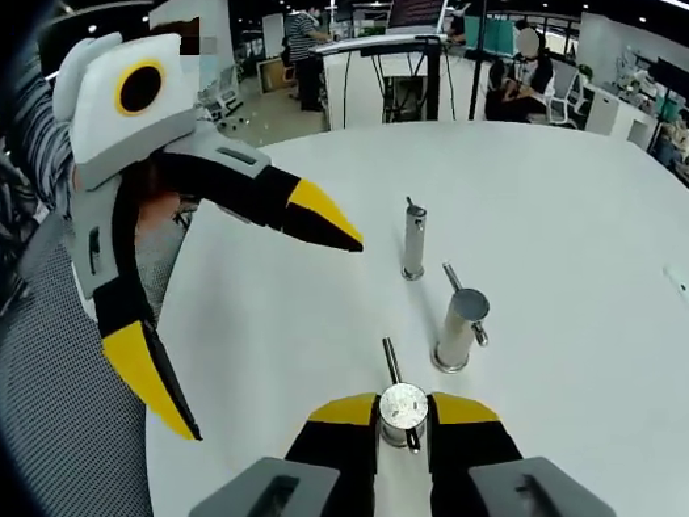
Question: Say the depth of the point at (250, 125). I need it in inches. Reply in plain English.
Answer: From where the picture was taken, the point at (250, 125) is about 122.2in away.

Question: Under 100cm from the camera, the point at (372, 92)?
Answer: no

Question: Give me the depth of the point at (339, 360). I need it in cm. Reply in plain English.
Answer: The depth of the point at (339, 360) is 17.6cm.

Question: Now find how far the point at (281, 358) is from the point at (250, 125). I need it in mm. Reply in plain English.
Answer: The distance separating the point at (250, 125) and the point at (281, 358) is roughly 3609mm.

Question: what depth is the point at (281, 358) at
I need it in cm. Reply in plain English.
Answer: The range from the camera to the point at (281, 358) is 18.3cm.

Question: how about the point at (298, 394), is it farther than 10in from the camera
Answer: no

